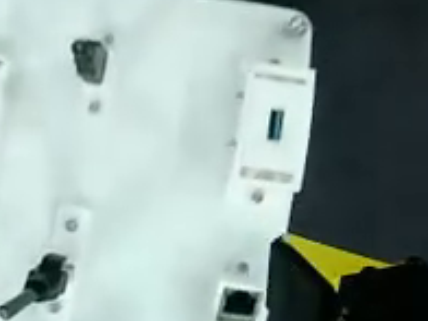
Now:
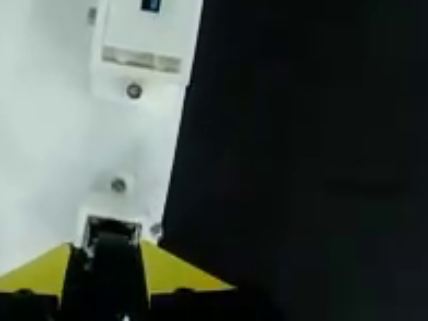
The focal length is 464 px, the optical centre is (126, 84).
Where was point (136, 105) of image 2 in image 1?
[258, 208]
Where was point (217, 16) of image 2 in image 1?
[314, 140]
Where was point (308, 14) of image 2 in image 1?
[380, 134]
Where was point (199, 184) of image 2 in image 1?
hidden
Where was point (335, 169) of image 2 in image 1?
[401, 250]
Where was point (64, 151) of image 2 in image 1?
[203, 243]
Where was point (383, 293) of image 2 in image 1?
out of view
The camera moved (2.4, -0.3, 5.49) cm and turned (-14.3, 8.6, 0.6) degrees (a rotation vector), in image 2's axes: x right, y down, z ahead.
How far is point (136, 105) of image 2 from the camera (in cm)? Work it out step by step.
Match in image 1: (258, 208)
Lens distortion: too large to triangulate
Estimated depth ≈ 14.9 cm
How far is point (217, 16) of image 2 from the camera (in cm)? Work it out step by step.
Match in image 1: (314, 140)
Lens distortion: too large to triangulate
Estimated depth ≈ 15.4 cm
